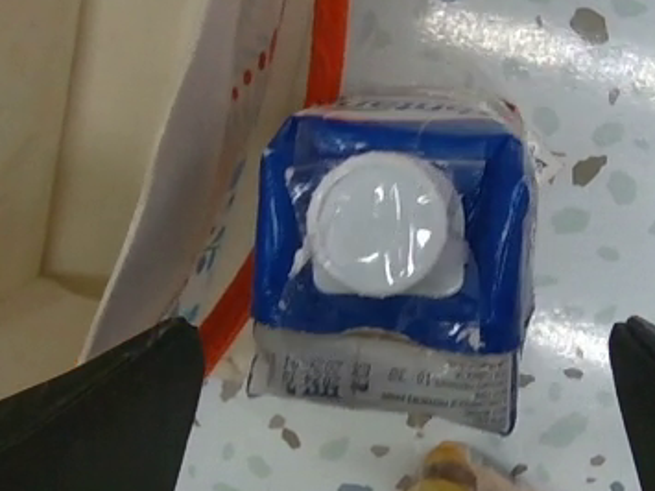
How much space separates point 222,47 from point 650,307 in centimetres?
30.1

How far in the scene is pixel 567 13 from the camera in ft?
1.143

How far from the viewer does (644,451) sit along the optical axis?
0.404 feet

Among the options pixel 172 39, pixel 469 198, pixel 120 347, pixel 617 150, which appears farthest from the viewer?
pixel 172 39

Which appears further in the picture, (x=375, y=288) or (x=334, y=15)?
(x=334, y=15)

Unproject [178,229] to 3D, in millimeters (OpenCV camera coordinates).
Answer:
(-34, -4, 173)

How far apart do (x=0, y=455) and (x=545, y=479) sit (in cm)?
37.1

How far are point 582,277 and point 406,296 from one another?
25.0 centimetres

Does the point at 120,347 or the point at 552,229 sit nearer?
the point at 120,347

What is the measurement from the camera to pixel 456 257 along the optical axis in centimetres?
14.9

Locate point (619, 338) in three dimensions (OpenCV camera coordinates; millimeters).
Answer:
(59, 19, 142)

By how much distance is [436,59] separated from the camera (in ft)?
1.199

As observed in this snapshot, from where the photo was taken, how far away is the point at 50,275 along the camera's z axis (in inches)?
16.15

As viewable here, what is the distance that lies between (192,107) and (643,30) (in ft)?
0.912

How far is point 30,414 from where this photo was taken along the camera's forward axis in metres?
0.097

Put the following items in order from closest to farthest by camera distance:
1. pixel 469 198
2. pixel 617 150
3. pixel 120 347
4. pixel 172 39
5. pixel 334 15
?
pixel 120 347
pixel 469 198
pixel 334 15
pixel 617 150
pixel 172 39

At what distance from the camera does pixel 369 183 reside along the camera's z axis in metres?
0.145

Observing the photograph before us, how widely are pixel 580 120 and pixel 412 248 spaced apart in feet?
0.817

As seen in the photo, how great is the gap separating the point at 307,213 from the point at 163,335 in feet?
0.123

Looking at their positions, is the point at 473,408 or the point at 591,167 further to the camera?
the point at 591,167

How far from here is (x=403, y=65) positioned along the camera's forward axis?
36.9 centimetres

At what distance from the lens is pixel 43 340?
327mm

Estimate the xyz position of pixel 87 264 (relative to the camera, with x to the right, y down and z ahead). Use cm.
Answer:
(-12.9, 1.0, 41.1)
